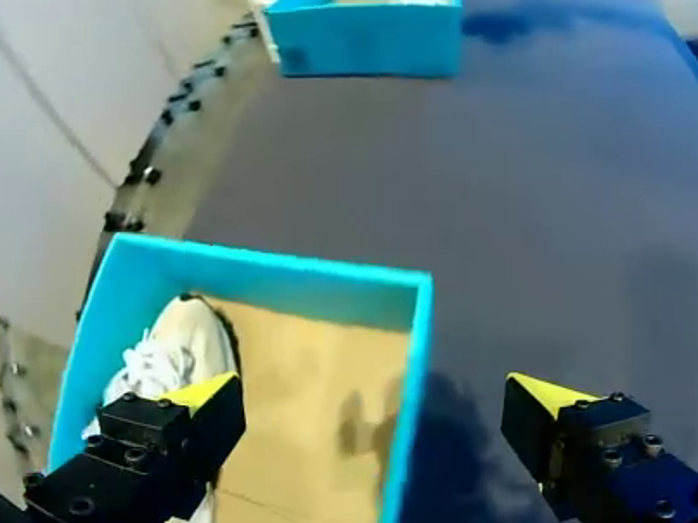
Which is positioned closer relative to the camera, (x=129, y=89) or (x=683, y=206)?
(x=683, y=206)

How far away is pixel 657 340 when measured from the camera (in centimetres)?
29.6

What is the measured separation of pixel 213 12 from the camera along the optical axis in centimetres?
200.2

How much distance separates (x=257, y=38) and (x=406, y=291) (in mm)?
2577

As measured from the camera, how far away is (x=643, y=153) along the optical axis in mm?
401

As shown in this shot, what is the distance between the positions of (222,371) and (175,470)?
0.29m

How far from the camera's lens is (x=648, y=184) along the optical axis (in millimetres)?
378

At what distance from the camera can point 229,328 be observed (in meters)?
0.40

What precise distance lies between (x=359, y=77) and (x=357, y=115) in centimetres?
10.1

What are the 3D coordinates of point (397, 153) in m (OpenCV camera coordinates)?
(0.063, -0.143, 0.469)

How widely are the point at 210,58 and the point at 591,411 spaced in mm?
2661

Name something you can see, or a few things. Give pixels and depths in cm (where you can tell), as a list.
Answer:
- shoe (172, 345): 31.2 cm
- shoebox (397, 406)

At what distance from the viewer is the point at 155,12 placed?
1495 mm

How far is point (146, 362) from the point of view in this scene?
291 millimetres

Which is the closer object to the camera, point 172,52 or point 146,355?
point 146,355

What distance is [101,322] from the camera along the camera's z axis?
0.964 feet

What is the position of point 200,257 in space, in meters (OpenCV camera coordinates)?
(-0.125, -0.002, 0.289)

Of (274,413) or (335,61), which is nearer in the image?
(274,413)
